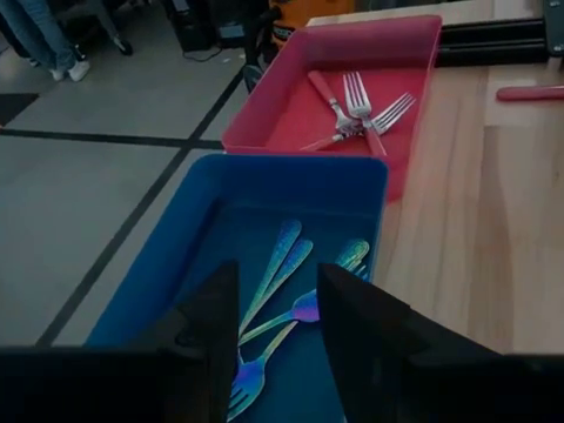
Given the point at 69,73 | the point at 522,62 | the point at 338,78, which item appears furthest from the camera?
the point at 69,73

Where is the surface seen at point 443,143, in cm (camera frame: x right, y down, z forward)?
(16.7, -7.0, 40.8)

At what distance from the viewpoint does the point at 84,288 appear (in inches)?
58.04

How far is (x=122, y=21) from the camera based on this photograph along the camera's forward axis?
11.747 ft

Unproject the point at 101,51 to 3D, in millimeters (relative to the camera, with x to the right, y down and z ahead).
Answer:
(-1602, -1424, 3253)

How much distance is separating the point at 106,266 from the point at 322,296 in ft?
5.346

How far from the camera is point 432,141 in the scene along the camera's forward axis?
41.3 cm

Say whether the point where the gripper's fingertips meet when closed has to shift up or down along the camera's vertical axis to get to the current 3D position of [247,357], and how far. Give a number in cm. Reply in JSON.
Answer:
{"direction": "down", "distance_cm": 9.4}

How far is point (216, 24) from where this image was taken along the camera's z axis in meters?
2.602

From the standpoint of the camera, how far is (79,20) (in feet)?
10.448

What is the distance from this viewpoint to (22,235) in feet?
5.859

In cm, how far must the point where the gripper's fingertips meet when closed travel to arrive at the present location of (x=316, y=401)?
19.5

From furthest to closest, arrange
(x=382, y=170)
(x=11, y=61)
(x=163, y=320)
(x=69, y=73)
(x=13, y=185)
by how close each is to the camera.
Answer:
1. (x=11, y=61)
2. (x=69, y=73)
3. (x=13, y=185)
4. (x=382, y=170)
5. (x=163, y=320)

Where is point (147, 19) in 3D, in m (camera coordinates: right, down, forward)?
(-1.276, -1.818, 3.506)

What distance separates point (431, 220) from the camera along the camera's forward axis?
1.144ft

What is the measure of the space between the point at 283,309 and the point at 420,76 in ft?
1.146

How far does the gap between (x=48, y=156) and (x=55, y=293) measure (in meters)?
1.146

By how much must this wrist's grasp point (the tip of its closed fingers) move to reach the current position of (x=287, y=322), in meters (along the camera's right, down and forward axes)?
(0.002, 0.069, 0.195)

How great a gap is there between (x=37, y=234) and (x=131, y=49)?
197.5 centimetres

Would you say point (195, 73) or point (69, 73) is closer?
point (195, 73)

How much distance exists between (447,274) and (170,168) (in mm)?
1746

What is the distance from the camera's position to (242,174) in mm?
384

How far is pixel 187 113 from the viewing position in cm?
222.0

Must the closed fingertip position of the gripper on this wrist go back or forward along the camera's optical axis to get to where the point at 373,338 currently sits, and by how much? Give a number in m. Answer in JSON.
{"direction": "back", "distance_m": 0.038}

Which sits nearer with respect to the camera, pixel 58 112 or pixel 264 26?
pixel 264 26

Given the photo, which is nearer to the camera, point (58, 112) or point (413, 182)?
point (413, 182)

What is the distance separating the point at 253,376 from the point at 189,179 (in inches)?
7.32
